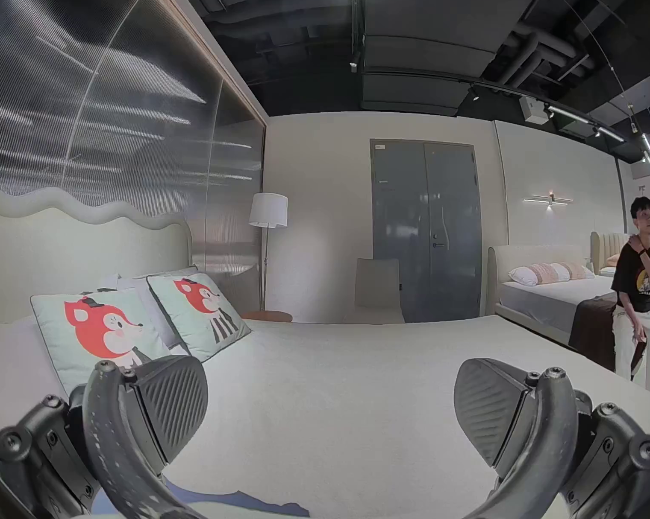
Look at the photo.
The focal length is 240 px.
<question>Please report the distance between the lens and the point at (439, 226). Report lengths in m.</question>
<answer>2.75</answer>
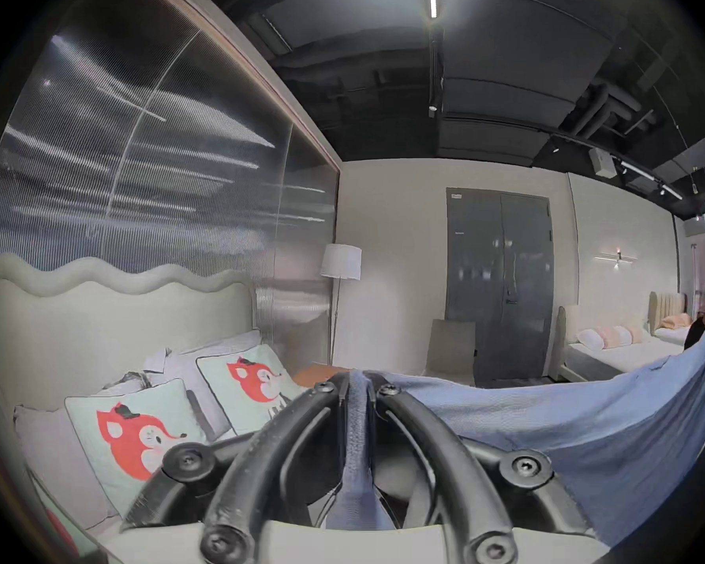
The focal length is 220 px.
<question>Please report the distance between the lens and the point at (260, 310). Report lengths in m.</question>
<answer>1.46</answer>
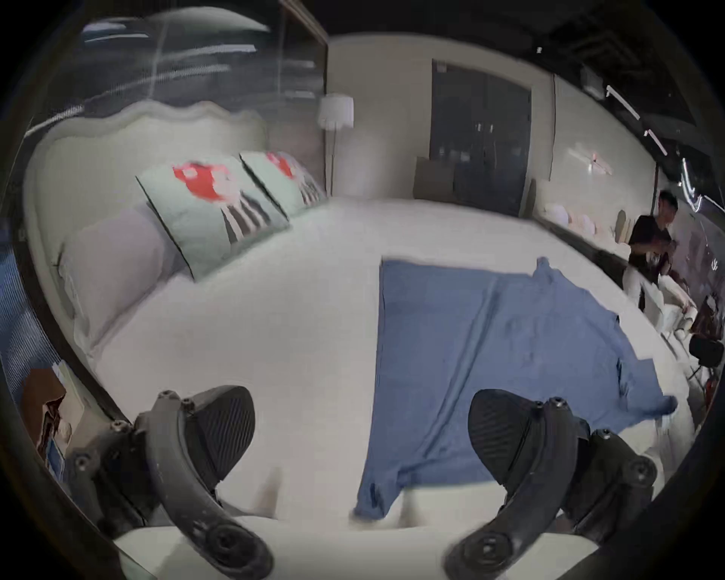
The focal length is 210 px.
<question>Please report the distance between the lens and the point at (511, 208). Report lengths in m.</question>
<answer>2.48</answer>
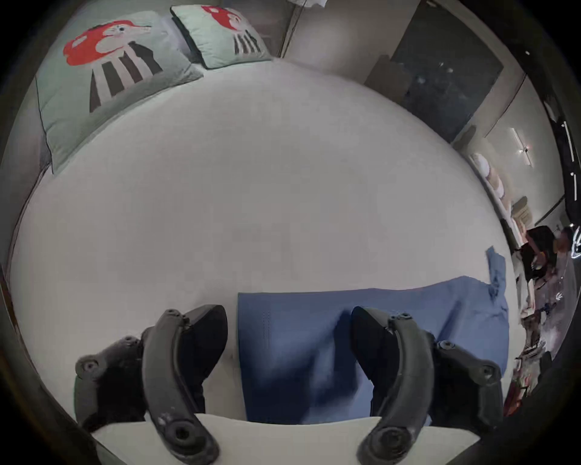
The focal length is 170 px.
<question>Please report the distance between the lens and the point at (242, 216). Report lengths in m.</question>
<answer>0.13</answer>
